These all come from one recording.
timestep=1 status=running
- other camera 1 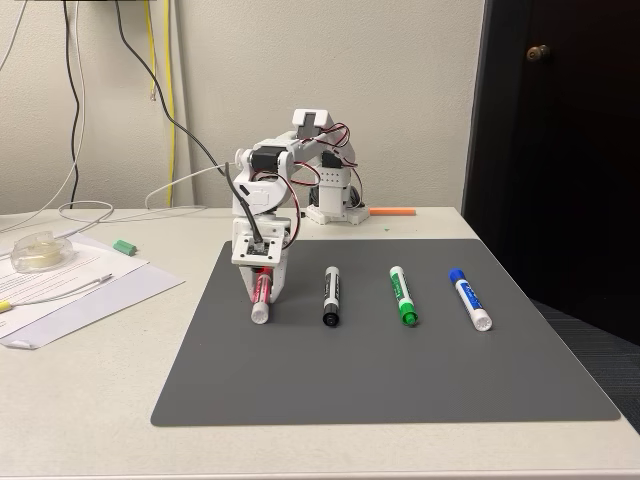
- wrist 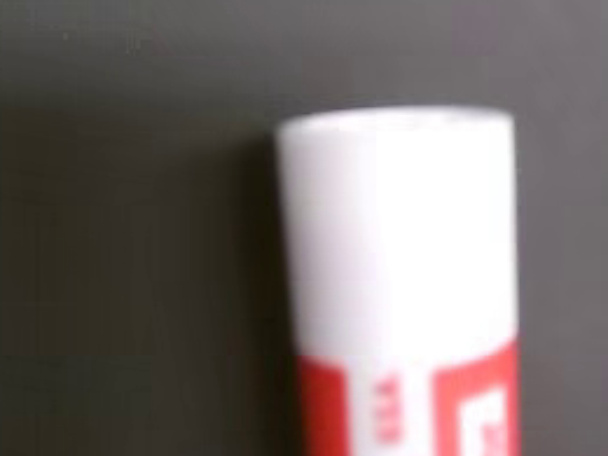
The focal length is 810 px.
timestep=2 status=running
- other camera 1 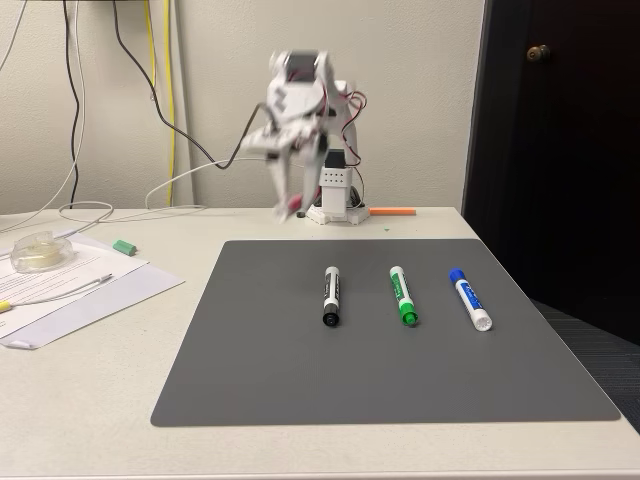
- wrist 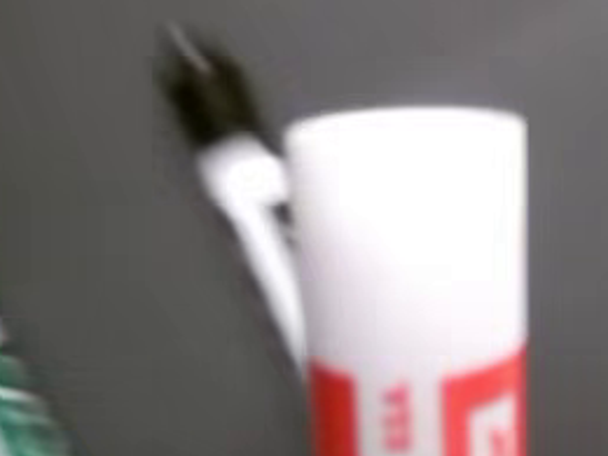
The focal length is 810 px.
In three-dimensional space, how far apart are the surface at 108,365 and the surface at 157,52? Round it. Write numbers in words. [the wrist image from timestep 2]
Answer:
Eight centimetres
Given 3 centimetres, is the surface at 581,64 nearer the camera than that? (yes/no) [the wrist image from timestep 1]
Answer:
No
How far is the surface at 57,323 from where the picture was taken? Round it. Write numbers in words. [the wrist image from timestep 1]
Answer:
Eight centimetres
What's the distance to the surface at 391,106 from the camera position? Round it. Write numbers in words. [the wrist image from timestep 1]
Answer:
Seven centimetres
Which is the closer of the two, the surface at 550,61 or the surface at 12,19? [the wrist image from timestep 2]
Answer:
The surface at 550,61
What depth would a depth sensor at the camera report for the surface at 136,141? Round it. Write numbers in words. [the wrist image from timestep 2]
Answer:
Twenty-one centimetres
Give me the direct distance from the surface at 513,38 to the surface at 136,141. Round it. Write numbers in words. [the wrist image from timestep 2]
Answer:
Ten centimetres
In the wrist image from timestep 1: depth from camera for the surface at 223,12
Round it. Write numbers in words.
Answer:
Seven centimetres
